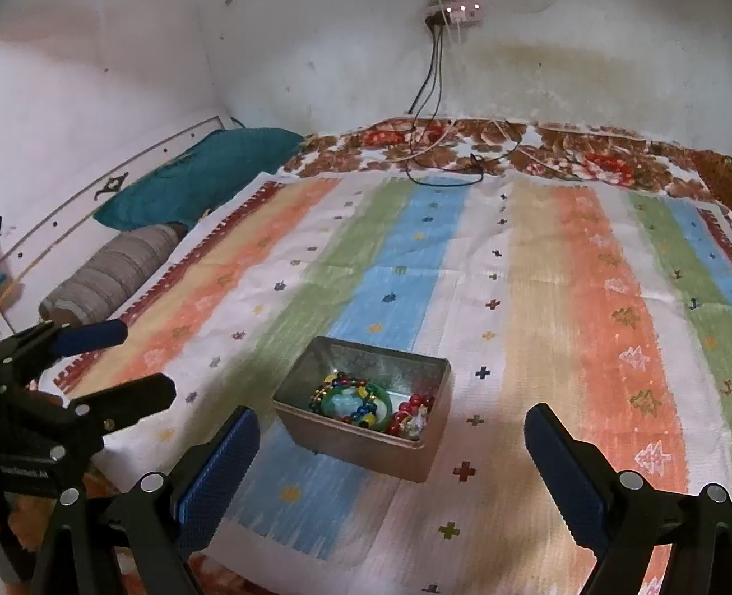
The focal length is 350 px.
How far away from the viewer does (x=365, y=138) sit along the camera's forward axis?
3.460 feet

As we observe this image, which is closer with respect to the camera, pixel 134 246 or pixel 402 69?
pixel 134 246

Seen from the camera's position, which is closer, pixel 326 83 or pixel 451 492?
pixel 451 492

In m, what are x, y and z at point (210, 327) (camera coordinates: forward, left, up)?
(0.494, 0.241, -0.043)

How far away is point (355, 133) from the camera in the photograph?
1.09 m

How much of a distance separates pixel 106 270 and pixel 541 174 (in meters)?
1.06

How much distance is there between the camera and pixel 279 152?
3.453 ft

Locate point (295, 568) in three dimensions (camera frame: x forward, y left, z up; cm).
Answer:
(20.2, 6.0, -20.6)

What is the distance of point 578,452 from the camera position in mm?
74

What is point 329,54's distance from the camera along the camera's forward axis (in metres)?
0.97

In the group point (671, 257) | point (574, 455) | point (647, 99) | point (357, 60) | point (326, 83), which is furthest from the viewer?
point (326, 83)

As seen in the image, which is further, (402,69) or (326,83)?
(326,83)

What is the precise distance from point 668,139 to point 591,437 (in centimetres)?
106.1

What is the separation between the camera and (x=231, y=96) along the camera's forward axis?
1.18 metres

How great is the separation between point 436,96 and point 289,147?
513 mm

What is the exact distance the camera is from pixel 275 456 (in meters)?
0.31

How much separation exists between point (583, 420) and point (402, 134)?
1.00m

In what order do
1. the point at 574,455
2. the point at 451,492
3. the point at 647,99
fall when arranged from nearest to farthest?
the point at 574,455 < the point at 451,492 < the point at 647,99

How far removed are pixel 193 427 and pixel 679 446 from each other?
0.53 m

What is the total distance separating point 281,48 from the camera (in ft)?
3.27

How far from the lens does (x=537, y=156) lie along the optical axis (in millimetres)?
782

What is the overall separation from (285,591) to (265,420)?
18.6 centimetres

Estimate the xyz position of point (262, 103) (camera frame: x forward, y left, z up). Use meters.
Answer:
(1.170, 0.425, 0.768)
